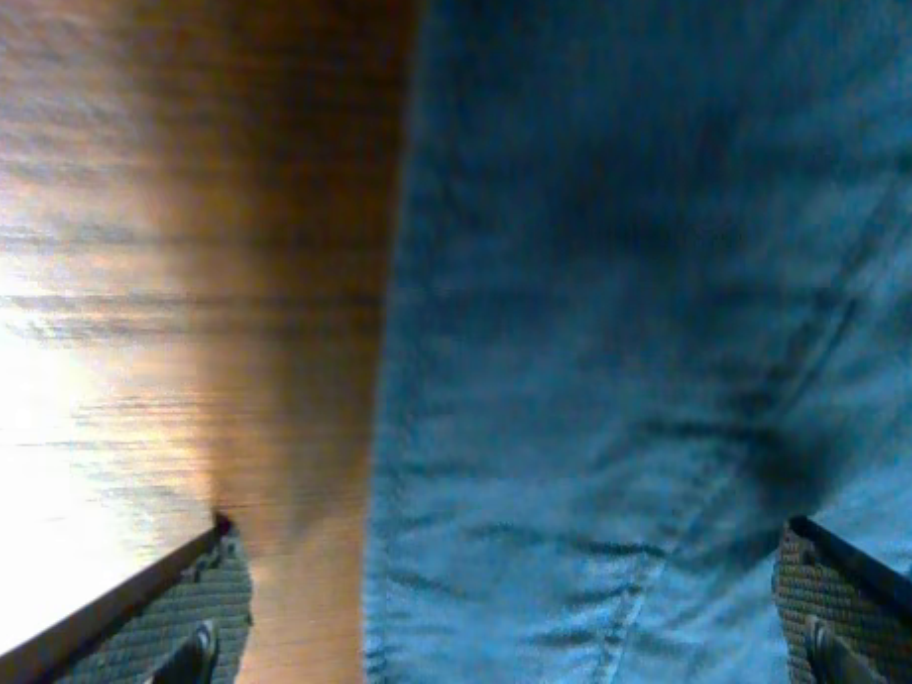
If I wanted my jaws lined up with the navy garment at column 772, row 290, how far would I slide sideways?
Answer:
Right by 35 millimeters.
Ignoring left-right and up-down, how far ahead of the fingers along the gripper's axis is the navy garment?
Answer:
9 millimeters.
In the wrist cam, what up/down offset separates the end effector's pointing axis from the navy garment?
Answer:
Up by 39 millimeters.
